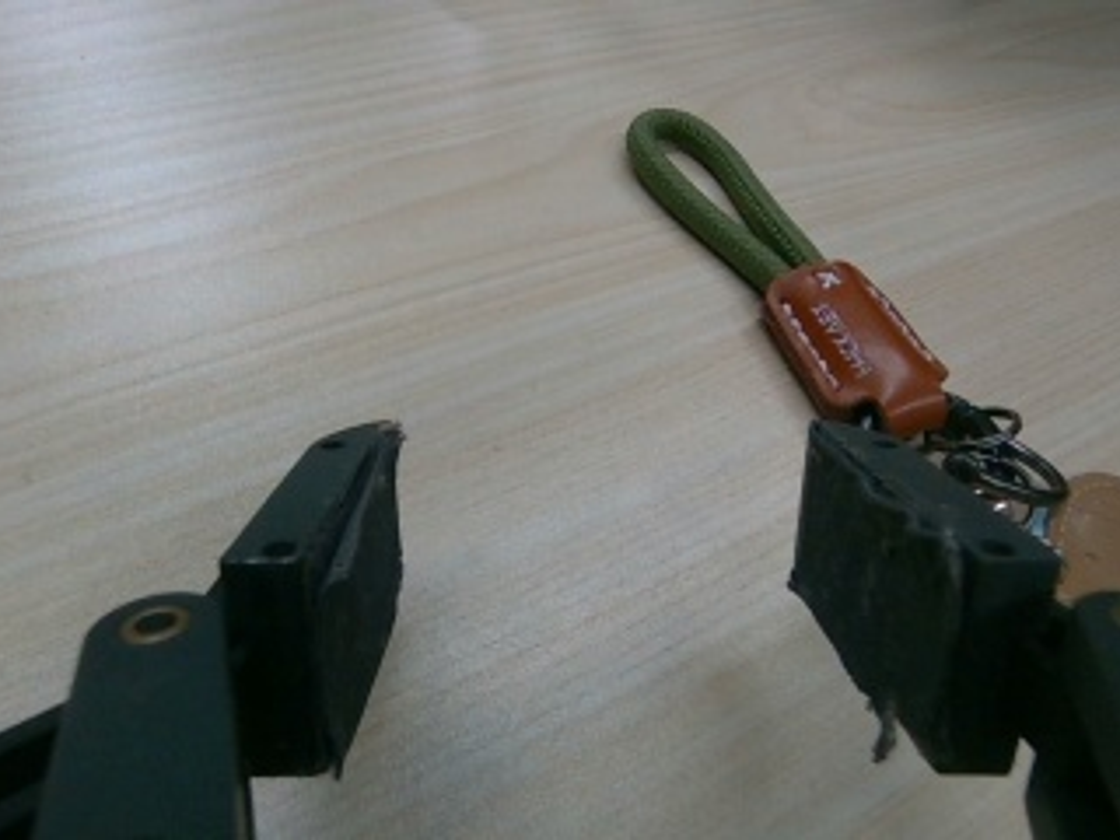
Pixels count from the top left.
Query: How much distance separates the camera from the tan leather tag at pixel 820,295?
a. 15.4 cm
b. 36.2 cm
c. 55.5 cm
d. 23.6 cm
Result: a
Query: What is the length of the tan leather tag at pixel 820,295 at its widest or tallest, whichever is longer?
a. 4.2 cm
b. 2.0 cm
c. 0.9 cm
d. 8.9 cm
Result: a
